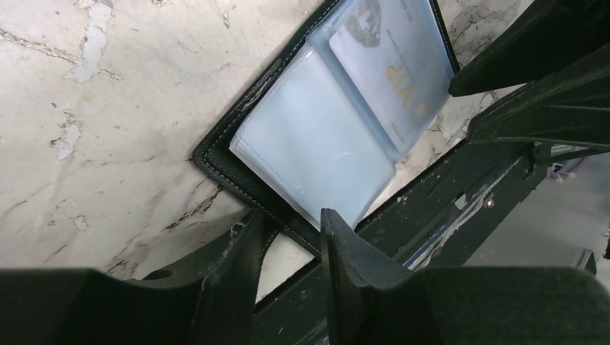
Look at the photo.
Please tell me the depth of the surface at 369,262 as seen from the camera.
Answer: Roughly 8.3 centimeters from the viewpoint.
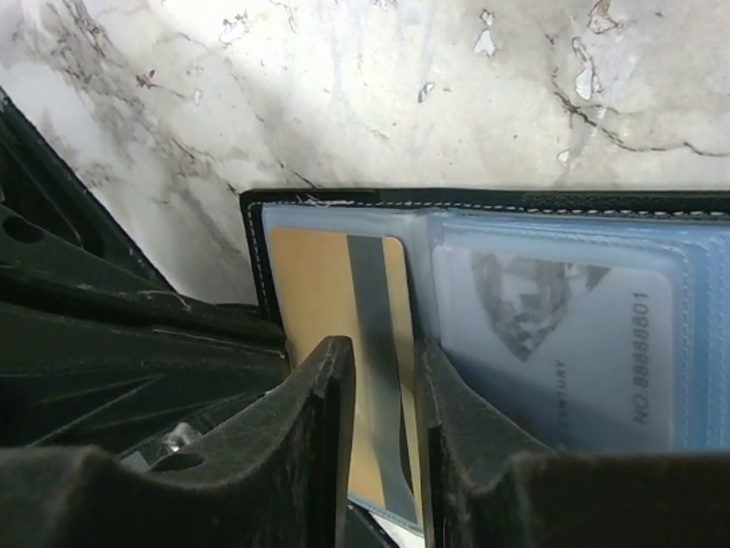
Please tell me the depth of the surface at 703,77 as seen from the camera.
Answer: Roughly 9.1 centimeters from the viewpoint.
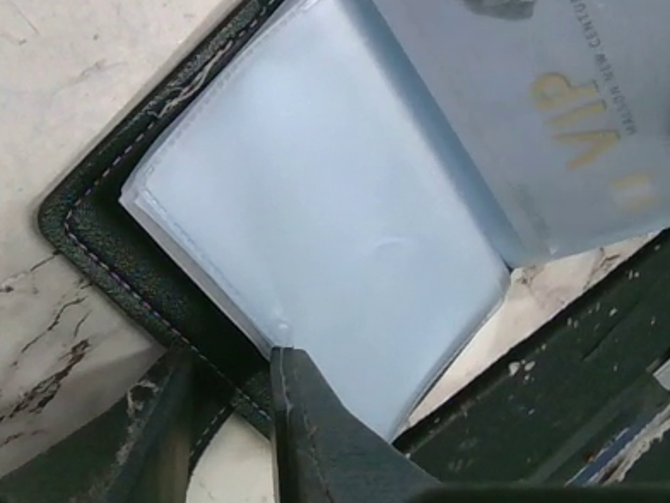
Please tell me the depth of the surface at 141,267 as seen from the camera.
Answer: Roughly 13.8 centimeters from the viewpoint.
